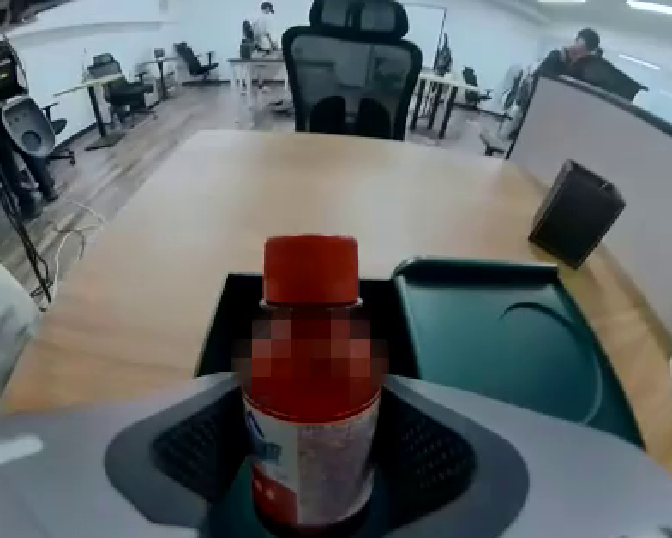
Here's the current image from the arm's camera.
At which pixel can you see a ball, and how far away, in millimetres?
There isn't a ball in this view.
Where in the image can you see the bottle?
<311, 422>
